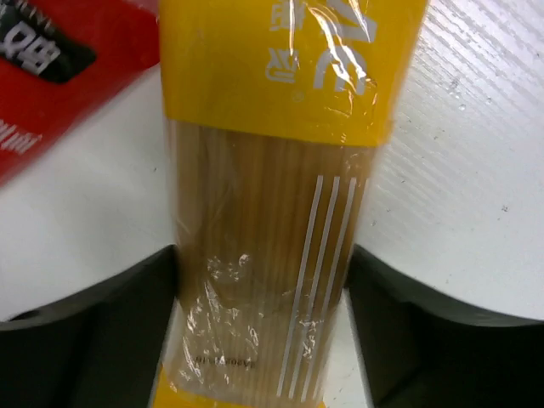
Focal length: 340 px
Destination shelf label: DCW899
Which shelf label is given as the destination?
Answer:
The destination shelf label is DCW899.
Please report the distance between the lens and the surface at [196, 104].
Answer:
About 9.7 centimetres
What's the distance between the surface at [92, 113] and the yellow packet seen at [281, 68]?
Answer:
About 7.9 centimetres
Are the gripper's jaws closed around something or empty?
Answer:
Closed around a packet.
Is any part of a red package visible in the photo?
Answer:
Yes, at the upper left.
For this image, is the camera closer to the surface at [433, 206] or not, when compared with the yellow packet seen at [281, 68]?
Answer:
Nope
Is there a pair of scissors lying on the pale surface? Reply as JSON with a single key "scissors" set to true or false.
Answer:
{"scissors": false}
